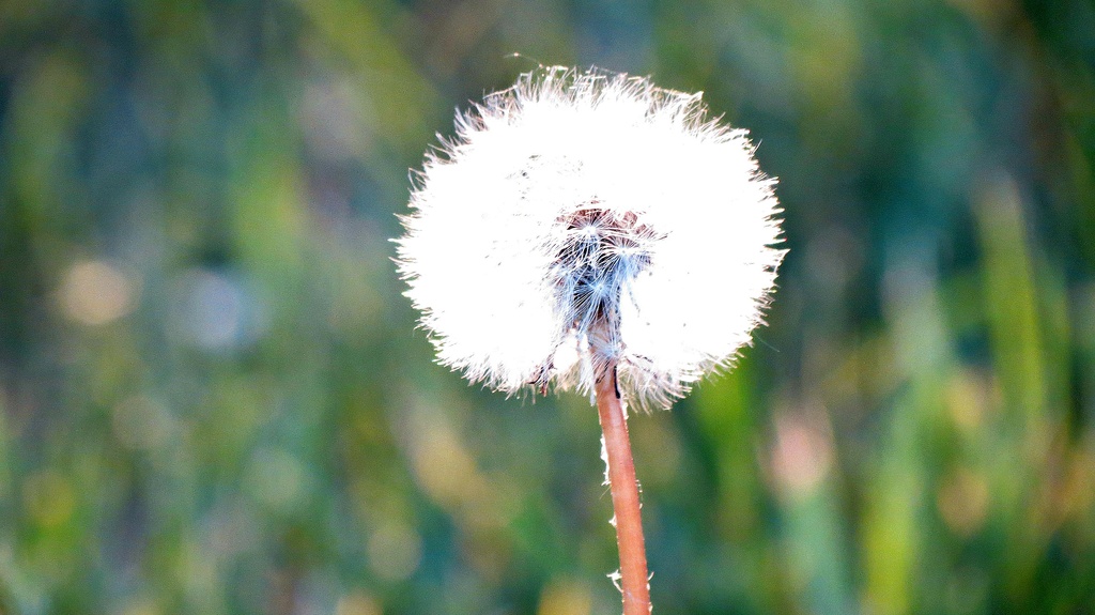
depth to the white dandelion puff seen at (591, 239) - 6.6 in
depth at the surface at (626, 267) - 6.6 in
the surface at (733, 318) depth from viewpoint - 6.5 in
dist the white dandelion puff seen at (591, 239) to the surface at (626, 267) - 0.2 in
the surface at (536, 333) ↔ the surface at (484, 248) distance - 0.5 in
camera range to the surface at (484, 248) - 6.6 in
